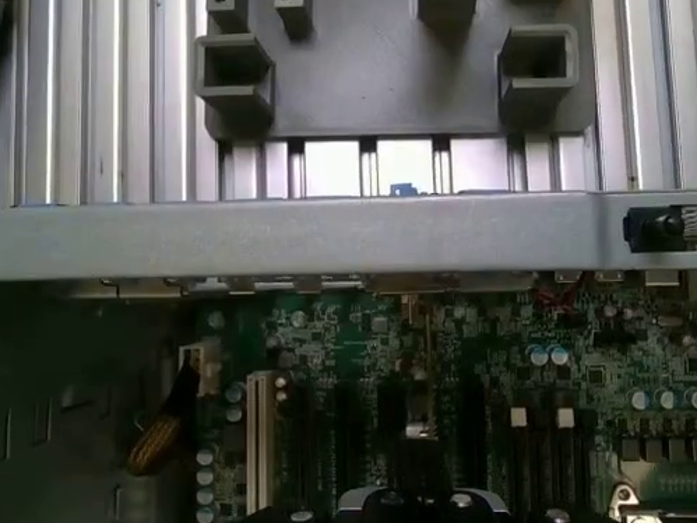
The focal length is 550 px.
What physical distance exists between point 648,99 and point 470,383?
17.9 cm

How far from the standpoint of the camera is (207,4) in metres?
0.282

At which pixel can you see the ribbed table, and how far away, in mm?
(108,42), 318 mm

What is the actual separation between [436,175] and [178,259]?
0.196m

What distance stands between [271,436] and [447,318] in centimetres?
10.3

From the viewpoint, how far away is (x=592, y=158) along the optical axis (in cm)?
28.5

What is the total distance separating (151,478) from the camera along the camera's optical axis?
0.807 ft

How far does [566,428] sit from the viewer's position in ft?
0.829

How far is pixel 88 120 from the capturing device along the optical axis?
31.6 cm

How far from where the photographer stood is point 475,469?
259 mm

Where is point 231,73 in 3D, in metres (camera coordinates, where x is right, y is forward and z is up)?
(-0.061, 0.285, 0.098)

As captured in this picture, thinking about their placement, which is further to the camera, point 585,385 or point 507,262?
point 585,385

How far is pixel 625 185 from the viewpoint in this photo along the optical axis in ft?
0.923

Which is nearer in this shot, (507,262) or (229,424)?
(507,262)

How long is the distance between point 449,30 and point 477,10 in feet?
0.062

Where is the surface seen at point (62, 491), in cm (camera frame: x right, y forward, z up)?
(-9.5, 18.8, -7.7)

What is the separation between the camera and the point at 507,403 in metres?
0.260

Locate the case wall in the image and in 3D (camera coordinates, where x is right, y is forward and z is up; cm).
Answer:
[345,237], at (-0.1, 12.0, 0.5)

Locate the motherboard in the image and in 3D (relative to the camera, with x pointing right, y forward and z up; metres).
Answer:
(511, 379), at (0.078, 0.261, -0.056)

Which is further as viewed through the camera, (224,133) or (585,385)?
(224,133)

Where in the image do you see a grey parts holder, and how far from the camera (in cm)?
(372, 58), 29.4 cm
